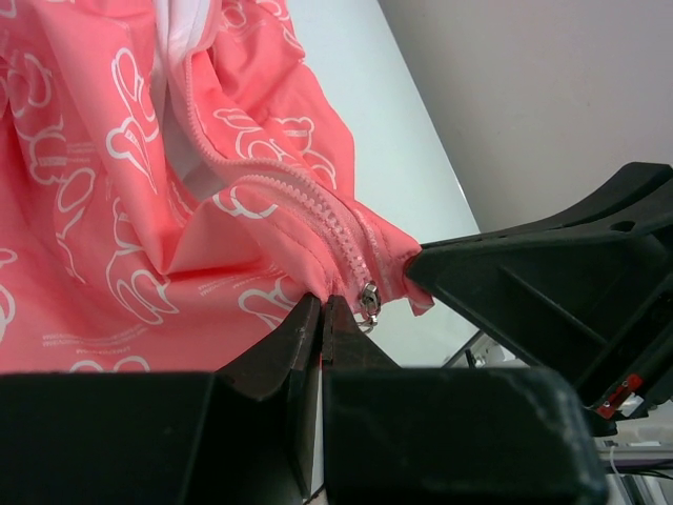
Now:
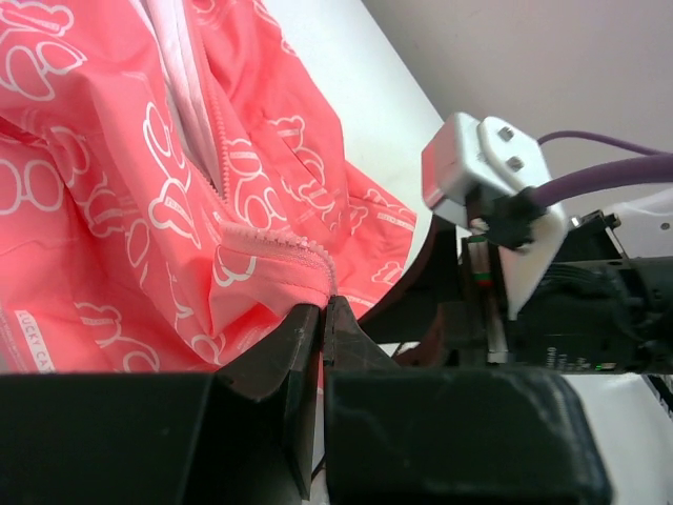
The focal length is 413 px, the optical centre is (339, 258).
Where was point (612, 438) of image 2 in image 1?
out of view
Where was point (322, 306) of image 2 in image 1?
on the gripper
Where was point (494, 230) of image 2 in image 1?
moved
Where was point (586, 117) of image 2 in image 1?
hidden
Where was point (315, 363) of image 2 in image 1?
on the gripper
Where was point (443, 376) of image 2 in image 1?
on the gripper
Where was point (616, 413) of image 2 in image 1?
out of view
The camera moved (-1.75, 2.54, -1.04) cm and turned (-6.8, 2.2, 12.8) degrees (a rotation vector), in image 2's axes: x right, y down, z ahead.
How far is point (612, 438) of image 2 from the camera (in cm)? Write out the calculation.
In image 1: out of view, so can't triangulate
Estimated depth ≈ 58.2 cm
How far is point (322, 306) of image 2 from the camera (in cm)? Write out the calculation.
In image 1: it moves with the camera, so can't triangulate
Estimated depth ≈ 13.1 cm
